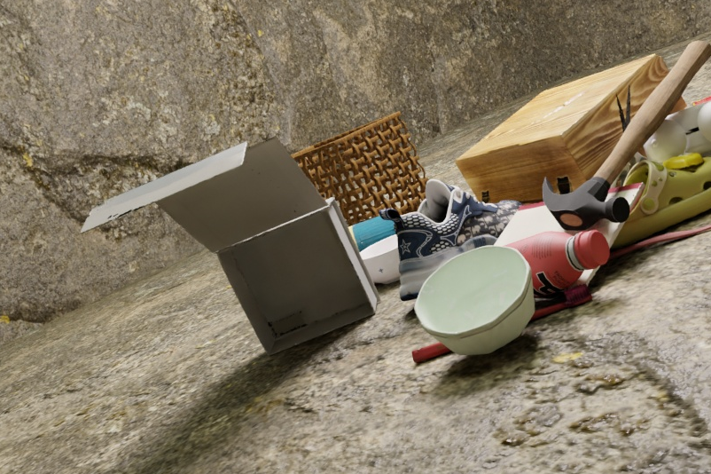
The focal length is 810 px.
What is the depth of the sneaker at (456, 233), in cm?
107.1
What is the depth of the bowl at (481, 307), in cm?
77.6
